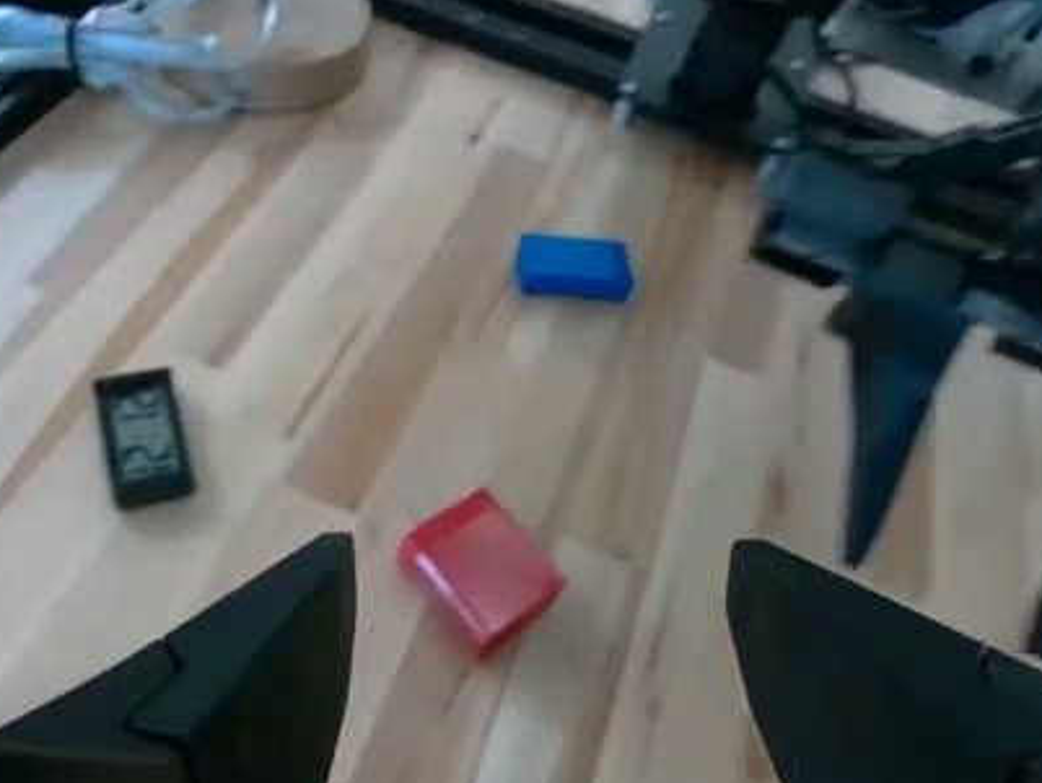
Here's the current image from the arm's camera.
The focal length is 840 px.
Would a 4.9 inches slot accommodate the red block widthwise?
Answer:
yep
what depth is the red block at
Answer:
The camera is 13.5 inches from the red block.
